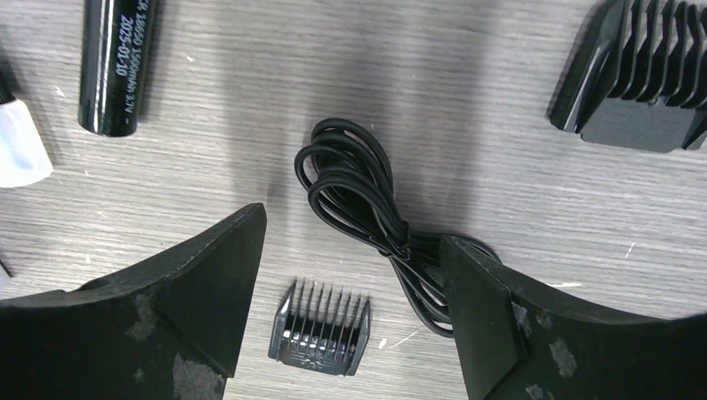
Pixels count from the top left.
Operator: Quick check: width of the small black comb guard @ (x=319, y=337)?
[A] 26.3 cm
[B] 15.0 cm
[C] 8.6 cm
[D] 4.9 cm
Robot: [D] 4.9 cm
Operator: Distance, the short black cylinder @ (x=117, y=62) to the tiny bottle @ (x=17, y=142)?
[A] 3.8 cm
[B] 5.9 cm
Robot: [B] 5.9 cm
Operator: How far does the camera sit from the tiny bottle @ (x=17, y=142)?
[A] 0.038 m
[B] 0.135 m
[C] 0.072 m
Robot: [B] 0.135 m
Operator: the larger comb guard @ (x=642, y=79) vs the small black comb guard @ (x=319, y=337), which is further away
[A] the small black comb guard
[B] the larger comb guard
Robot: [A] the small black comb guard
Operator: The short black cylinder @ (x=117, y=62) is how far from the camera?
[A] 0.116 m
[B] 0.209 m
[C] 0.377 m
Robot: [A] 0.116 m
